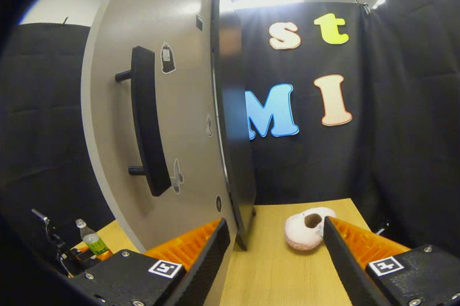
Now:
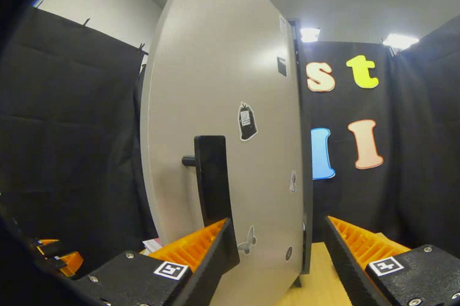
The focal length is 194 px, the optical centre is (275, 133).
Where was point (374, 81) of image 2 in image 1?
[344, 37]
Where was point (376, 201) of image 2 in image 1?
[345, 161]
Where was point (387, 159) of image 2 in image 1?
[357, 116]
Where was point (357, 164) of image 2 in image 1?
[324, 121]
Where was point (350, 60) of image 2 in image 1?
[318, 18]
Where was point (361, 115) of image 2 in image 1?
[328, 70]
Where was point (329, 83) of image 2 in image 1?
[294, 40]
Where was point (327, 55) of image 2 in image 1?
[294, 15]
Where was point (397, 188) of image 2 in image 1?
[370, 149]
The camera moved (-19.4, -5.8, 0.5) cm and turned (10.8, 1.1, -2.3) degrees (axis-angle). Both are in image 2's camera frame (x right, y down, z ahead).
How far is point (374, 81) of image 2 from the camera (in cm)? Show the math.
Match in image 1: (344, 37)
Lens distortion: too large to triangulate
Depth by eye ≈ 97.6 cm
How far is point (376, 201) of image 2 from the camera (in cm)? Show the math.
Match in image 1: (345, 161)
Lens distortion: too large to triangulate
Depth by eye ≈ 82.7 cm
